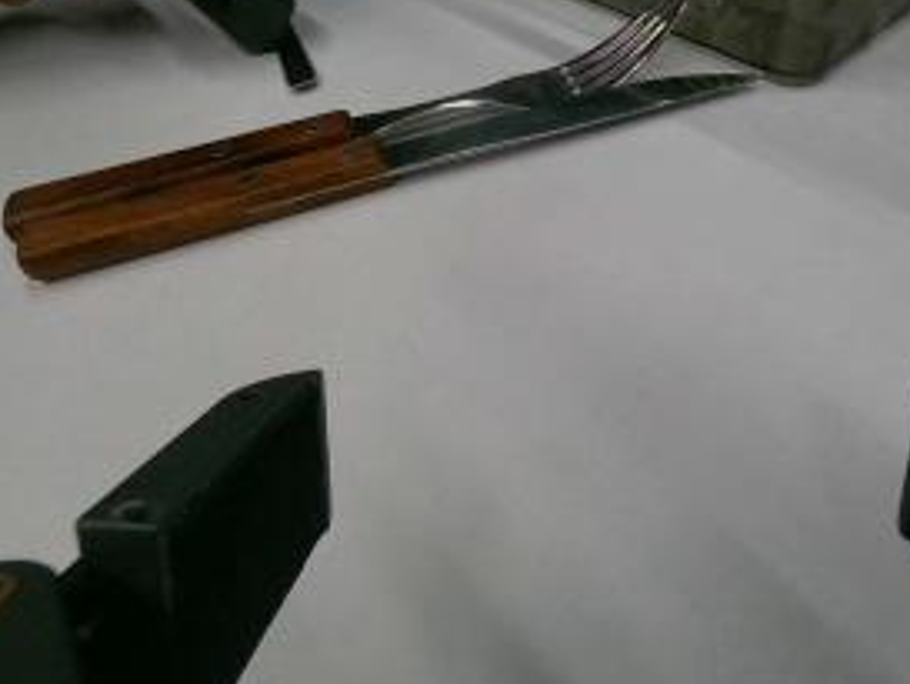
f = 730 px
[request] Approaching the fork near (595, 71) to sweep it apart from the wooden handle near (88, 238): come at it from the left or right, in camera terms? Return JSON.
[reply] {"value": "left"}
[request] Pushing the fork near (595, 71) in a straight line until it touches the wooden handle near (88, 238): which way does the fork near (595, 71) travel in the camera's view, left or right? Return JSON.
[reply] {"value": "left"}
